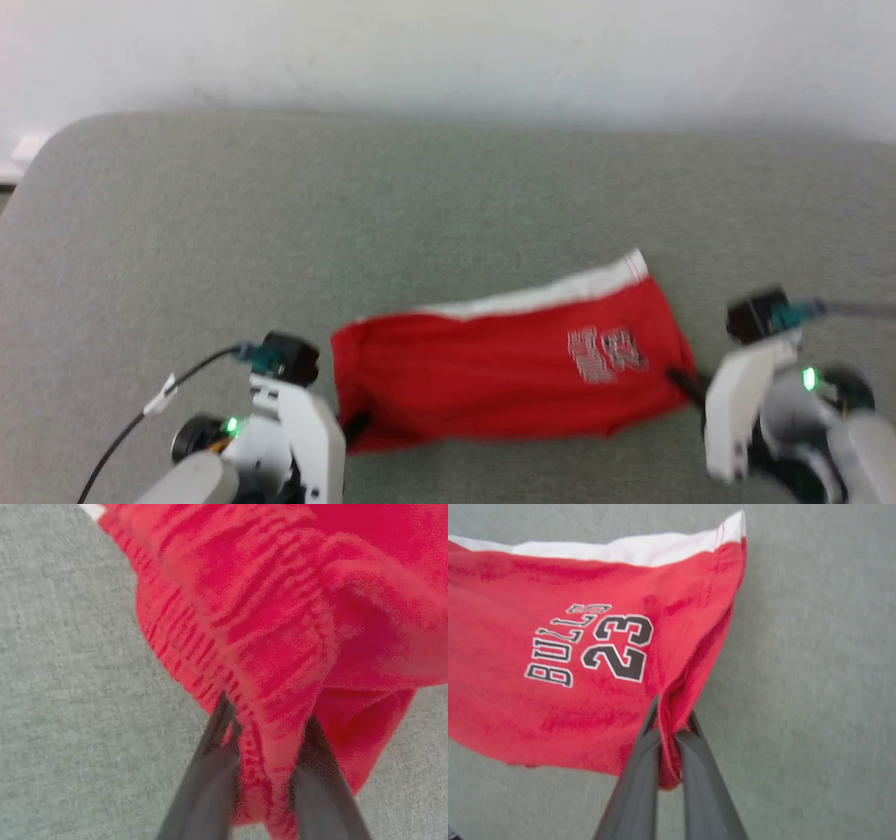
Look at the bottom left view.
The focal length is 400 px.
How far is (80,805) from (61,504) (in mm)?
98

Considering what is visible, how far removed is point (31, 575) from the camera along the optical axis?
0.439 feet

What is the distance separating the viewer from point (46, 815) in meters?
0.14

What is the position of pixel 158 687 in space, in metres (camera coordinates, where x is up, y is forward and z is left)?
(-0.005, 0.141, 0.022)

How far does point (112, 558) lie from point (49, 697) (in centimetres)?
4.9

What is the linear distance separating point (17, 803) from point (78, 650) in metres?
0.05

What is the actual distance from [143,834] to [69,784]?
0.096 ft

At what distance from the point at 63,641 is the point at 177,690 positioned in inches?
1.56

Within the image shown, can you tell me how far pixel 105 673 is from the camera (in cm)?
13.8

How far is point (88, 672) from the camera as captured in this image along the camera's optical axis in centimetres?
13.7

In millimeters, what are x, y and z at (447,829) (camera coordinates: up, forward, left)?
(-68, 167, -96)

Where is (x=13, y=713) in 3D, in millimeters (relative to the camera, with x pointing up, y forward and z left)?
(-12, 135, 65)

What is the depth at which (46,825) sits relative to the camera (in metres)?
0.14

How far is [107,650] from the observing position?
0.14 m

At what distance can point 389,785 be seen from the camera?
158 mm

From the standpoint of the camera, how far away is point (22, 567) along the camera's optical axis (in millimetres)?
133

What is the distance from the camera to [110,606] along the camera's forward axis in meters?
0.14

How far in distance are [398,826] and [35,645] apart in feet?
0.49
